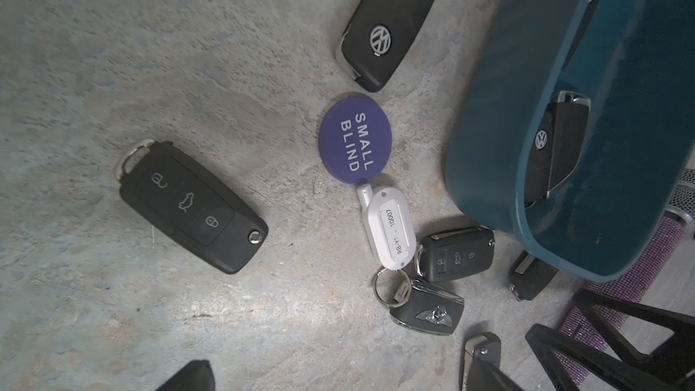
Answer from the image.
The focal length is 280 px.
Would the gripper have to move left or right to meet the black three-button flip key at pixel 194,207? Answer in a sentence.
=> The lateral correction needed for the black three-button flip key at pixel 194,207 is to the left.
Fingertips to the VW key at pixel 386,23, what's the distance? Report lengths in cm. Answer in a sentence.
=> The Euclidean distance from the gripper fingertips to the VW key at pixel 386,23 is 15.1 centimetres.
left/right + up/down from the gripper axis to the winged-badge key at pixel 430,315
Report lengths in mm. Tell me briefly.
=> Move 63 millimetres to the right and 61 millimetres down.
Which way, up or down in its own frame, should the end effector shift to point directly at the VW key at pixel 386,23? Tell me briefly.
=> Move the gripper up.
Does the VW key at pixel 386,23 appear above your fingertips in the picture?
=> Yes.
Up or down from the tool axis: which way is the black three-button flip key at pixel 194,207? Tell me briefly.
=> It's up in the gripper's frame.
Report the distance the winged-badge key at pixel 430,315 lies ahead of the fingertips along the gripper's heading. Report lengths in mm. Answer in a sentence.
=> Measured along the approach axis, the fingertips are short of the winged-badge key at pixel 430,315 by 82 millimetres.
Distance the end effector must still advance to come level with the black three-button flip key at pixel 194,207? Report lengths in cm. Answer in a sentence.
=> Moving straight along its axis, the tool tip reaches the level of the black three-button flip key at pixel 194,207 after 5.0 centimetres.
